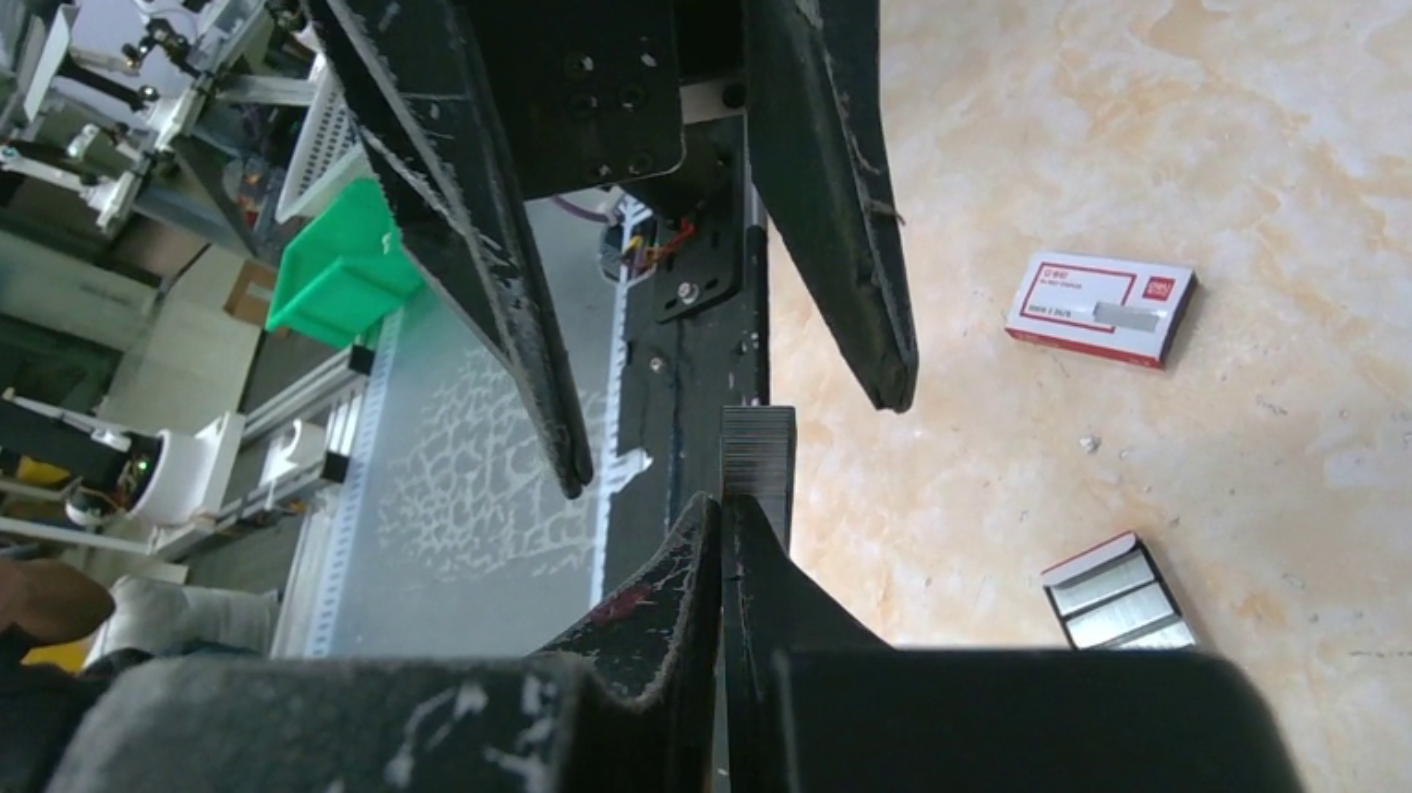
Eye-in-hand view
How long does the white-and-red box measure from end to end? Give it in centimetres. Digits only.
6.7
Teleop here, how wide is the white-and-red box so I can set the jaws? Give it in centimetres. Digits only.
4.1
Checking: how far is the white-and-red box from my camera right now? Give it in centimetres. Digits only.
33.0
